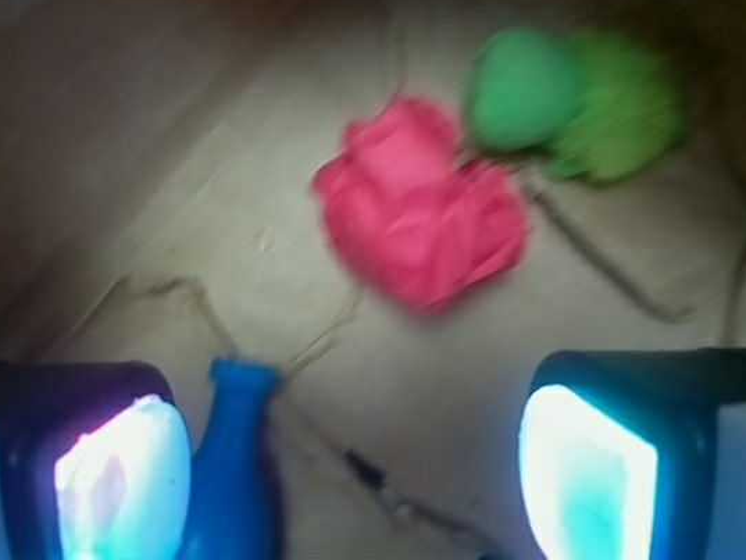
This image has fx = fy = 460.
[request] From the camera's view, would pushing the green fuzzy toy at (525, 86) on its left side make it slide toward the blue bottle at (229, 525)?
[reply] no
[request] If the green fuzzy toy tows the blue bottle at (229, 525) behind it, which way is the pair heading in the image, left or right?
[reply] right
